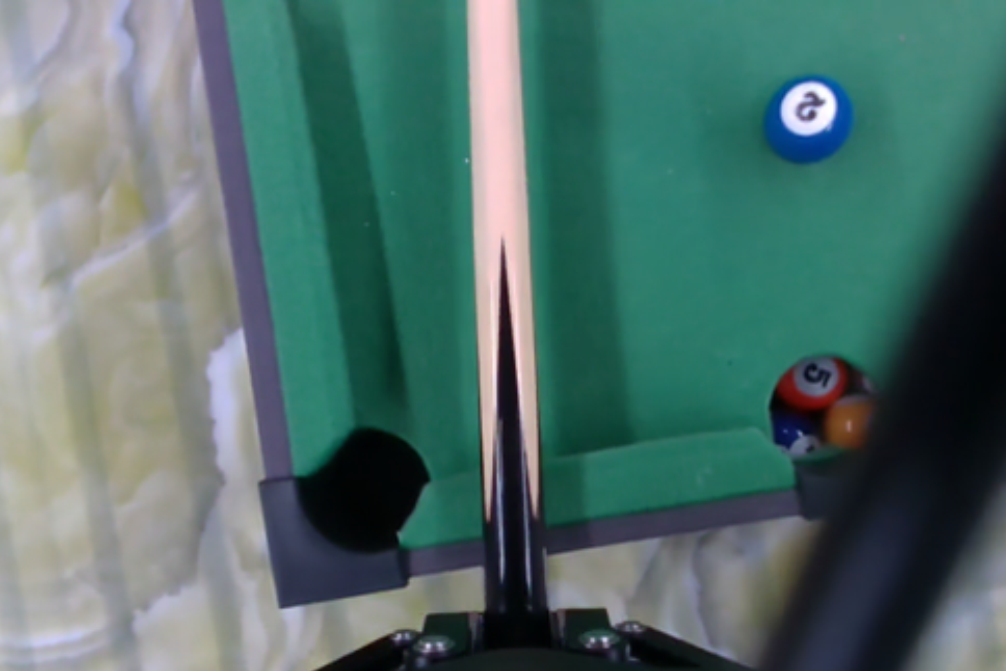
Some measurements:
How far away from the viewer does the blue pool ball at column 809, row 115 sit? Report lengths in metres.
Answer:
0.27 m or so.
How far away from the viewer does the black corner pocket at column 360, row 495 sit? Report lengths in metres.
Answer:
0.29 m or so.
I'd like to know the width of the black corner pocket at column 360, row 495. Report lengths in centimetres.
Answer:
Just about 4 cm.
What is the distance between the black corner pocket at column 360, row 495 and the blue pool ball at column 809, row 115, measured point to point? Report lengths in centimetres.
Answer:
~17 cm
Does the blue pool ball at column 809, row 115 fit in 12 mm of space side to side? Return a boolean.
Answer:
False
